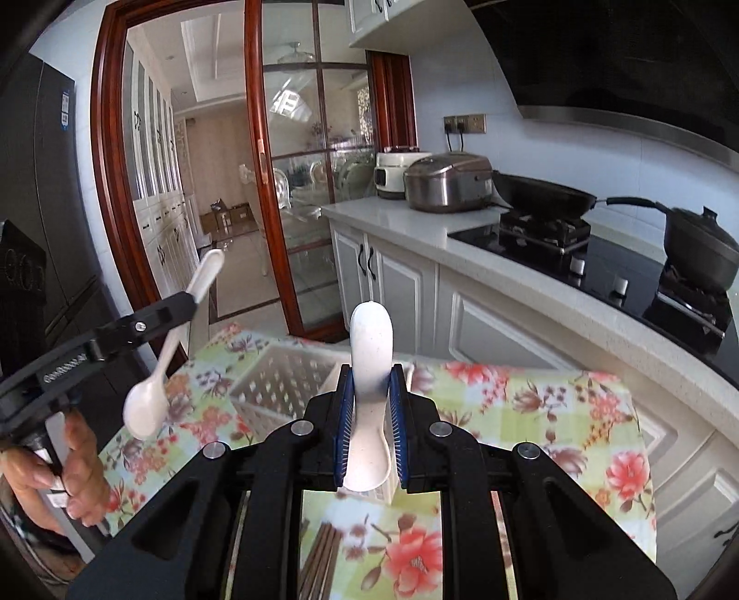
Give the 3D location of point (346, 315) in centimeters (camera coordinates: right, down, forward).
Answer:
(-13.5, 5.5, 153.2)

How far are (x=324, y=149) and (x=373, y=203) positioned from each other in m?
0.448

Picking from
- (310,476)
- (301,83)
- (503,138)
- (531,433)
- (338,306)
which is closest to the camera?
(310,476)

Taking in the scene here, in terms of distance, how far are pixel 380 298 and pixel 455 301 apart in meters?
0.423

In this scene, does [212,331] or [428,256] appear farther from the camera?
[212,331]

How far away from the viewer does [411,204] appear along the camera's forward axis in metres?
1.028

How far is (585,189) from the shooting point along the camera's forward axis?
2.337 feet

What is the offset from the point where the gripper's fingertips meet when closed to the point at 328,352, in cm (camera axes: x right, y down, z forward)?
(-4.3, 0.9, 14.0)

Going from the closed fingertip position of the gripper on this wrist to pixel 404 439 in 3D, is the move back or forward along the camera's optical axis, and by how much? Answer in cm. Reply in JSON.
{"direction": "back", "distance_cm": 5.0}

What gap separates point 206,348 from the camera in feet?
1.738

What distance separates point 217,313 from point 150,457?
6.927ft

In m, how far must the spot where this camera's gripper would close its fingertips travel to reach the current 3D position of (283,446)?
0.064

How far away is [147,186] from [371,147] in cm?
154.1

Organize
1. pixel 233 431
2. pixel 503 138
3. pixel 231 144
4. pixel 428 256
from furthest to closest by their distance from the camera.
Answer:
pixel 231 144, pixel 503 138, pixel 428 256, pixel 233 431

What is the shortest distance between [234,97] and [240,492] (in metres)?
5.308

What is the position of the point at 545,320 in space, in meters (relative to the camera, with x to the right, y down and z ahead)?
(0.321, 0.028, 0.458)

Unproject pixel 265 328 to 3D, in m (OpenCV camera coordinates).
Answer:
(-0.747, 0.163, 1.907)

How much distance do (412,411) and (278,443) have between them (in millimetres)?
46

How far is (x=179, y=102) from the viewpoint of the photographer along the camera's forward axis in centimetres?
266.0

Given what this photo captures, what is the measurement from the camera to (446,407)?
368mm

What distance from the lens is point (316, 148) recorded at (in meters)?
1.298

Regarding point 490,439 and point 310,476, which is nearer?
point 310,476

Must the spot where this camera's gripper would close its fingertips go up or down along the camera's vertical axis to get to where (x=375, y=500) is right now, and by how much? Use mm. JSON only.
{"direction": "down", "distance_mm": 171}

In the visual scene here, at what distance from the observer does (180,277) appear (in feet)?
6.609

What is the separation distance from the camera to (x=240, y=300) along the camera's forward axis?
7.639 feet

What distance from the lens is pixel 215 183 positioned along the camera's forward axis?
184.53 inches

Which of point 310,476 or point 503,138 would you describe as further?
point 503,138
